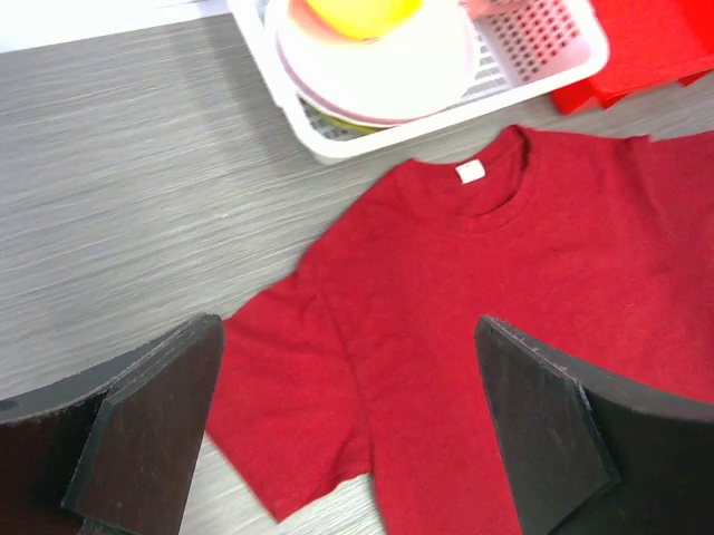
Is the sleeve located at [286, 418]'s width under 23 centimeters?

yep

Range to the sleeve located at [286, 418], in cm? Tell me briefly.

The sleeve located at [286, 418] lies at roughly 39.7 centimeters from the camera.

What is the distance between the camera and the white basket, in cm? Tell me briefly.

The white basket has a depth from the camera of 49.5 centimeters.

In this picture, how far from the camera is the shirt, in cm? Tell me briefly.

The depth of the shirt is 50.9 centimeters.

